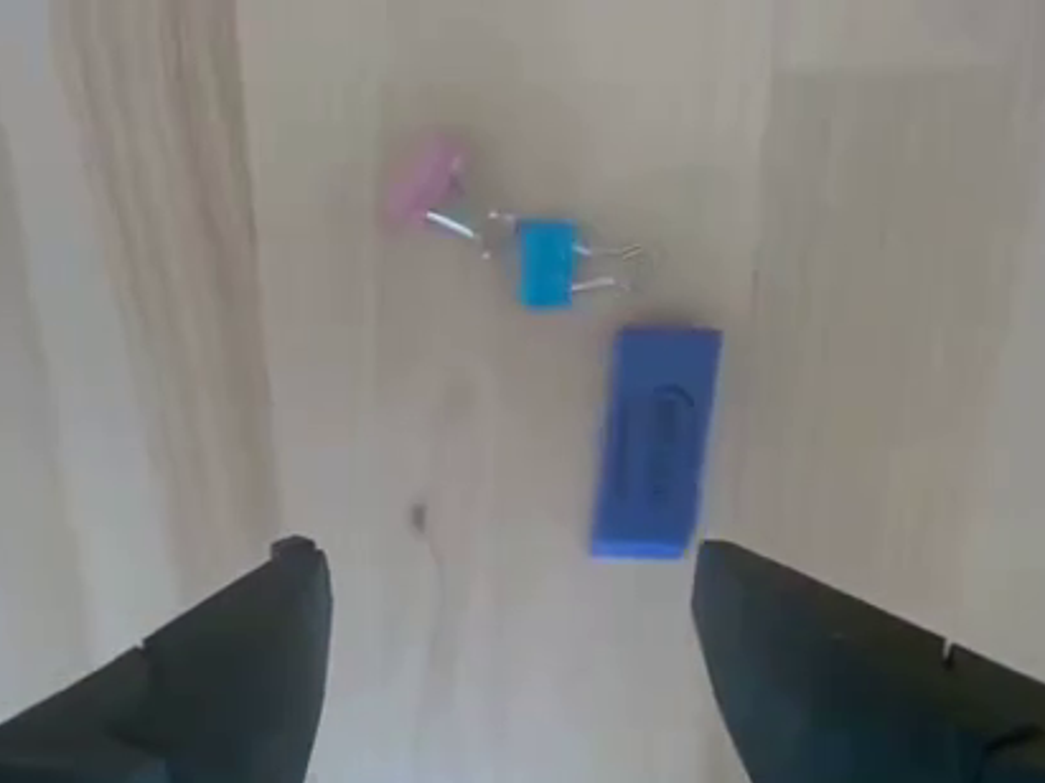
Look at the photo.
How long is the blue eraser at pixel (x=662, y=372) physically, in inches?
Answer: Around 1.8 inches long.
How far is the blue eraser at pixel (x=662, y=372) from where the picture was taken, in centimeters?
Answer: 15.5 centimeters from the camera.
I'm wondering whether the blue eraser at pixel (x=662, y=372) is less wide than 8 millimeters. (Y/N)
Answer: N
